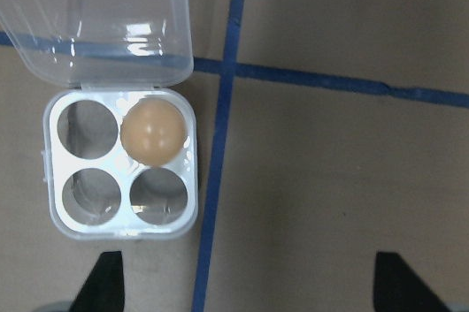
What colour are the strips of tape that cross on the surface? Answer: The strips of tape are dark blue.
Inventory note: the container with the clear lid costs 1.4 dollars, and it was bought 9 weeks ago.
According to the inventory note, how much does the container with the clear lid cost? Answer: The container costs 1.4 dollars.
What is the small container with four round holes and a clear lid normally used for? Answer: Holding eggs
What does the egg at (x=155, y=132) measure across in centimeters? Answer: 4.0 centimeters
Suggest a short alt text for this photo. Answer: Open four-hole egg holder on a taped surface
